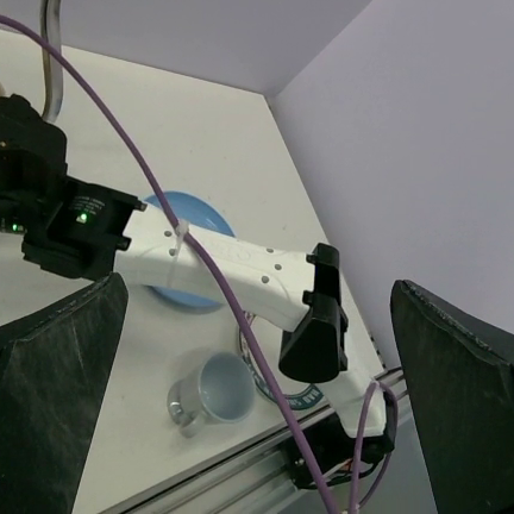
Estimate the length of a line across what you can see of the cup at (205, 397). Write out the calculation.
Physical span: about 12.0 cm
Opposite edges: (170, 415), (251, 375)
Span in the image = sqrt((251 - 170)^2 + (415 - 375)^2) = 90 px
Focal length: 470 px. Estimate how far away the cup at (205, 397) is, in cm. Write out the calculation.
Depth = focal length * physical span / span in the image = 470 * 12.0 / 90 = 62.7 cm
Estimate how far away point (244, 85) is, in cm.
108.5
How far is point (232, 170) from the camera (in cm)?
92.8
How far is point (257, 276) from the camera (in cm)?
42.1
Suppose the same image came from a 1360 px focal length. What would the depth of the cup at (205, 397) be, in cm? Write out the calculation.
Depth = focal length * physical span / span in the image = 1360 * 12.0 / 90 = 181.3 cm
